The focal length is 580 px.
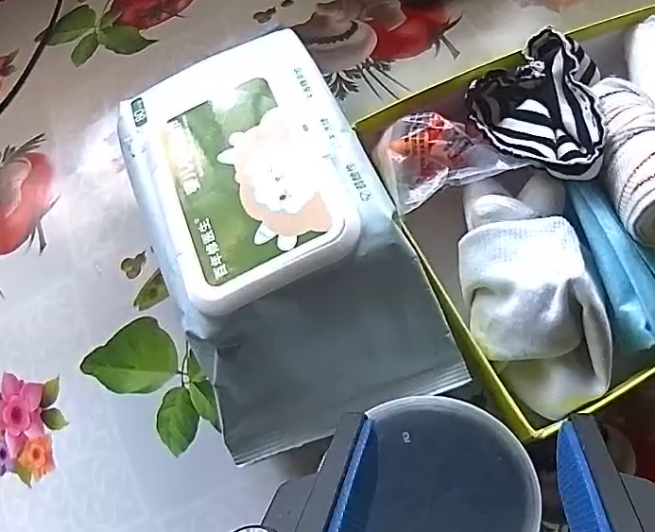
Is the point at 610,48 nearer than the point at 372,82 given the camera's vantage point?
Yes

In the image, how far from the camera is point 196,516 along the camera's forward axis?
23.0 cm

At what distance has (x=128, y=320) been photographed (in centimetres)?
26.9

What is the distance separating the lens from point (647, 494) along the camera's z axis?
8.1 cm

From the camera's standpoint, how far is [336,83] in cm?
30.2

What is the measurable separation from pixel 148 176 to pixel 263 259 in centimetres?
6.7

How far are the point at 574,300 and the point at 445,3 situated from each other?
0.21 m

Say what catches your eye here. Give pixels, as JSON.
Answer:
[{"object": "clear tub", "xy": [442, 504]}]

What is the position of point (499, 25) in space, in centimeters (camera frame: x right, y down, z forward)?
(9.3, -14.0, 30.3)

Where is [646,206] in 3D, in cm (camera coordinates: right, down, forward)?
(11.8, -2.3, 19.3)

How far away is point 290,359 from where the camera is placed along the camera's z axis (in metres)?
0.20

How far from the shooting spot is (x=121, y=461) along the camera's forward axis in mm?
244

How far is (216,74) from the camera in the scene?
0.778 ft

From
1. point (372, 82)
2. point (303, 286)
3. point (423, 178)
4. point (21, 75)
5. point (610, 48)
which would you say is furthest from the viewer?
point (21, 75)

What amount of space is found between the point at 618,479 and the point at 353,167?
148 millimetres

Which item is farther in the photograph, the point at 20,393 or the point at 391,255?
the point at 20,393

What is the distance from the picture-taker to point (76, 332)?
0.890ft
